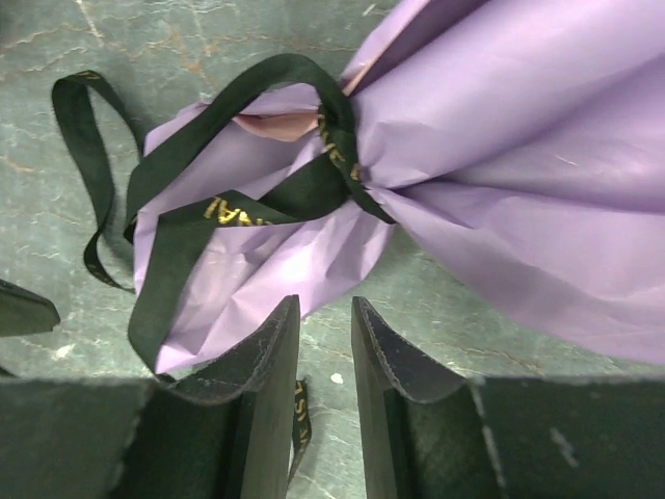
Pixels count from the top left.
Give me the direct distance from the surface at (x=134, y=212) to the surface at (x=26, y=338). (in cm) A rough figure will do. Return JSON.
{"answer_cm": 22}

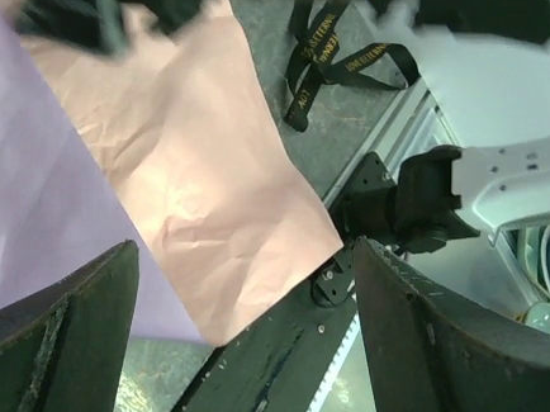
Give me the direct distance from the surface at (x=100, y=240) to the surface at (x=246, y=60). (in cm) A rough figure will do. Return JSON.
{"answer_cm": 28}

